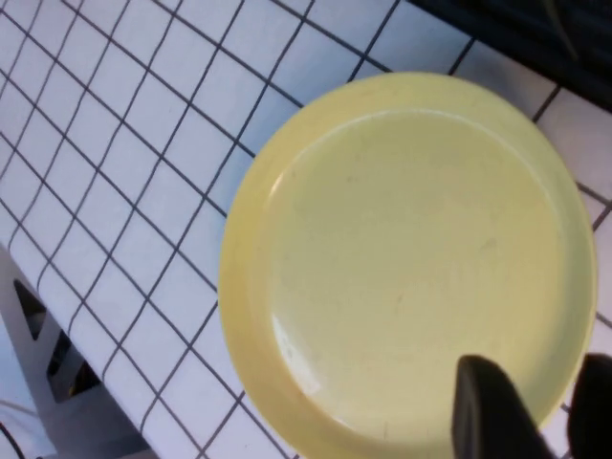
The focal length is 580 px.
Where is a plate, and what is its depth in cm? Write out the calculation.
Position in the image: (402, 259)
Endpoints: (220, 265), (596, 265)
Span in pixels = 596 - 220 = 376 px
Actual span ≈ 20.1 cm
Distance = focal length * actual span / span in pixels = 580 * 20.1 / 376 = 31.0 cm
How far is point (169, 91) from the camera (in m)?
0.41
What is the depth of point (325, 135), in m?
0.33
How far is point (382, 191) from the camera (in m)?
0.31
